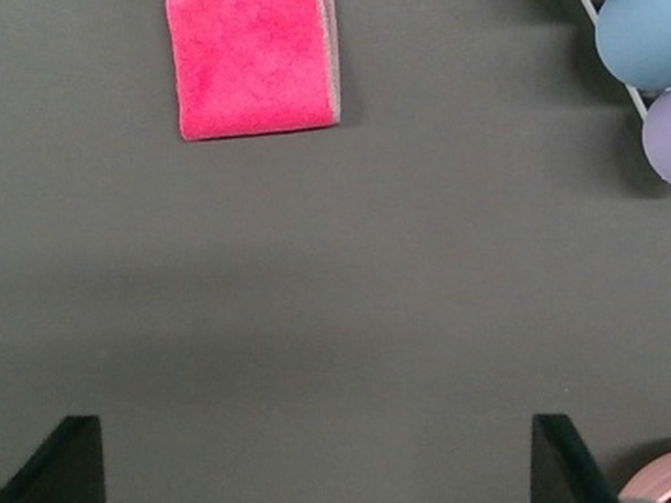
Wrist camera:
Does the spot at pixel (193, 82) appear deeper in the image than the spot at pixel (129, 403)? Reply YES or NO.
NO

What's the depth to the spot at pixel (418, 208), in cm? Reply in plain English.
The depth is 57.3 cm.

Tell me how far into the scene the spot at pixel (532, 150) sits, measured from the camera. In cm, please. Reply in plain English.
Looks like 55.8 cm.

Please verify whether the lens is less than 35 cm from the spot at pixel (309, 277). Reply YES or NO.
NO

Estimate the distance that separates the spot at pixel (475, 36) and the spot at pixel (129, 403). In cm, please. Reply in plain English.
Around 40.7 cm.

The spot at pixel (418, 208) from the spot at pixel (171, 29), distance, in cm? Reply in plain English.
23.2 cm

